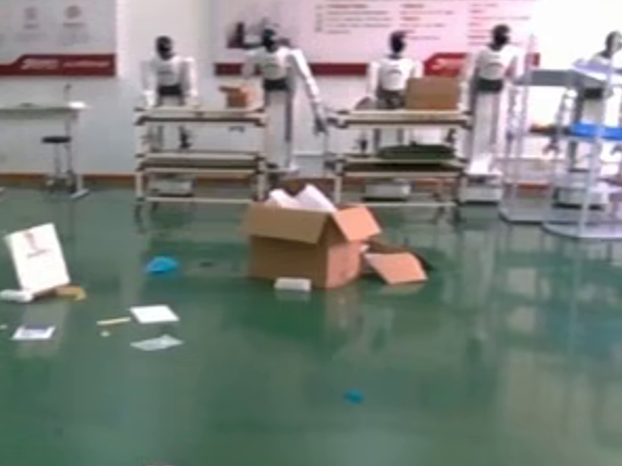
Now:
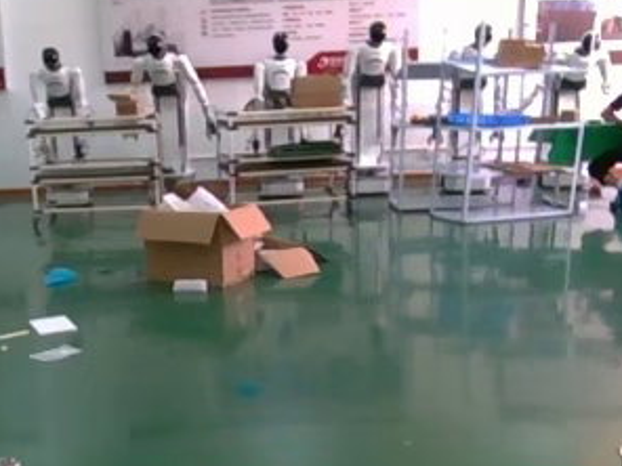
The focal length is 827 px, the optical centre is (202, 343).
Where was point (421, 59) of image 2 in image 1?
[544, 65]
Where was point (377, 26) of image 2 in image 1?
[500, 29]
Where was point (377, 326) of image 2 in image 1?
[475, 339]
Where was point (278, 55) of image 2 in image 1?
[394, 54]
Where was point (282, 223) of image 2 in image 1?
[386, 226]
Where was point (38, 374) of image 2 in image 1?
[138, 362]
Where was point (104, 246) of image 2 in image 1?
[203, 238]
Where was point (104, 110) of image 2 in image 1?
[213, 101]
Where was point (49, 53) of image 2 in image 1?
[162, 42]
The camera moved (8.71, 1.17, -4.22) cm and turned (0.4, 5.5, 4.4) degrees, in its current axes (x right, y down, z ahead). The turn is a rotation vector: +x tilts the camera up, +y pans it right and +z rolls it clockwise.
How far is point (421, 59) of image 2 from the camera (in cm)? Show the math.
Match in image 1: (544, 65)
Lens distortion: small
Without the rotation = (544, 65) rotated by (-0.4, -5.5, -4.4) degrees = (433, 59)
Shift in x = 433 − 421 = 12 px
Pixels from centre = 433 − 202 = 231 px
Depth = (focal length × move right − pixels from centre × move ahead) / shift = (827 × 8.71 − 231 × (-4.22)) / 12 = (7203.17 − (-974.82)) / 12 = 8177.99 / 12 = 681.5 cm
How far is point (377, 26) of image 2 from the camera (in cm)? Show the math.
Match in image 1: (500, 29)
Lens distortion: small
Without the rotation = (500, 29) rotated by (-0.4, -5.5, -4.4) degrees = (389, 26)
Shift in x = 389 − 377 = 12 px
Pixels from centre = 389 − 202 = 187 px
Depth = (focal length × move right − pixels from centre × move ahead) / shift = (827 × 8.71 − 187 × (-4.22)) / 12 = (7203.17 − (-789.14)) / 12 = 7992.31 / 12 = 666.0 cm
